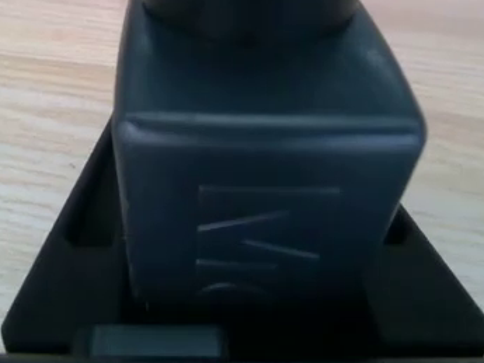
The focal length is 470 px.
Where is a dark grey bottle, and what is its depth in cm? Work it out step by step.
Position in the image: (270, 121)
Endpoints: (117, 90), (411, 92)
Apparent size = √((411 - 117)² + (92 - 90)²) = 294 px
True size ≈ 3.8 cm
Depth = focal length · true size / apparent size = 470 · 3.8 / 294 = 6.1 cm
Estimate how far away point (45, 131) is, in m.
0.20
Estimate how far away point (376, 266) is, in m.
0.08
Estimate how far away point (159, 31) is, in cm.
6.8
